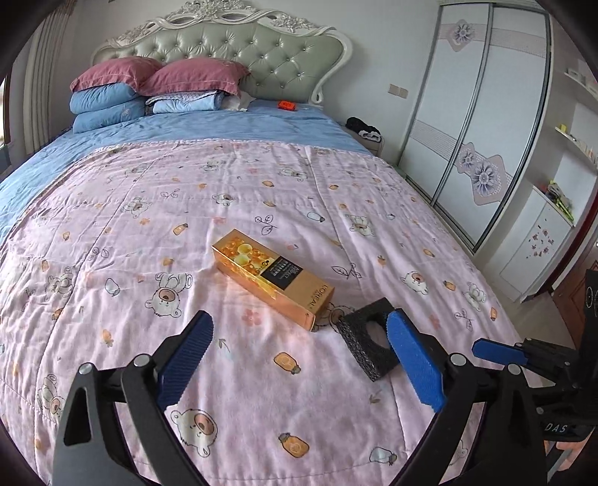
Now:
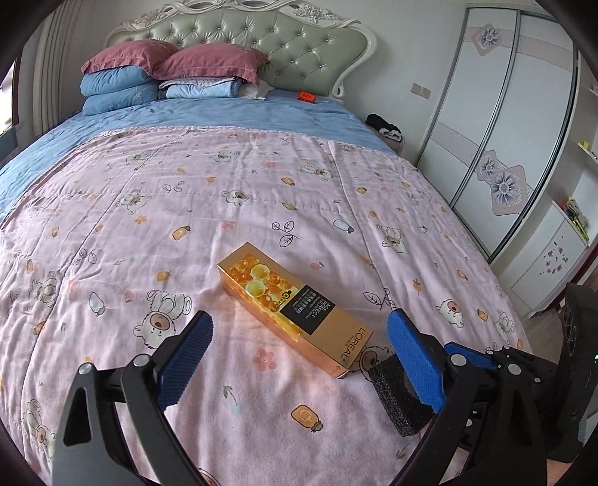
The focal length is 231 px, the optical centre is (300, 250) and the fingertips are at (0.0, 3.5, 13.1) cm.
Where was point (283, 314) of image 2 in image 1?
[263, 276]
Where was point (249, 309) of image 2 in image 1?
[238, 281]
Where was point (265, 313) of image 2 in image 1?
[249, 279]
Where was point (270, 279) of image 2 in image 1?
[252, 253]
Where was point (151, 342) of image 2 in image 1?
[159, 311]
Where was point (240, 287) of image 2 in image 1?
[230, 261]
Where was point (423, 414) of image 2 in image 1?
[389, 359]
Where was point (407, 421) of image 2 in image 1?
[373, 364]
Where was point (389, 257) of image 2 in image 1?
[356, 239]
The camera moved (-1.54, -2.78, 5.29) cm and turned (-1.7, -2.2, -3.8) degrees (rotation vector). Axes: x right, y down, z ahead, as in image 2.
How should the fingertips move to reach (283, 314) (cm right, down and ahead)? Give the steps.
Match in image 1: (263, 276)
Lens distortion: small
Without the rotation = (263, 276) rotated by (1.7, 2.2, 3.8) degrees = (271, 267)
Parallax in y = 267 - 314 = -47 px
Pixels from centre = 267 - 250 = 17 px
Depth = (focal length * move down - pixels from centre * move ahead) / parallax = (231 * (-2.78) - 17 * 5.29) / (-47) = (-642.18 - 89.93) / (-47) = -732.11 / (-47) = 15.6 cm
Right of the camera ≈ -1.2 cm
Down from the camera ≈ 4.5 cm
From the fingertips = (right, down, depth) - fingertips = (-1.2, 4.5, 15.6) - (0.0, 3.5, 13.1) = (-1.2, 1.0, 2.5) cm
Between the fingers? no
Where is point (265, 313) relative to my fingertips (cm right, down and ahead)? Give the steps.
Match in image 1: (249, 279)
Lens distortion: small
Without the rotation = (249, 279) rotated by (1.7, 2.2, 3.8) degrees = (257, 269)
Parallax in y = 269 - 313 = -44 px
Pixels from centre = 269 - 250 = 19 px
Depth = (focal length * move down - pixels from centre * move ahead) / parallax = (231 * (-2.78) - 19 * 5.29) / (-44) = (-642.18 - 100.51) / (-44) = -742.69 / (-44) = 16.9 cm
Right of the camera ≈ -2.6 cm
Down from the camera ≈ 4.8 cm
From the fingertips = (right, down, depth) - fingertips = (-2.6, 4.8, 16.9) - (0.0, 3.5, 13.1) = (-2.6, 1.3, 3.8) cm
Between the fingers? no
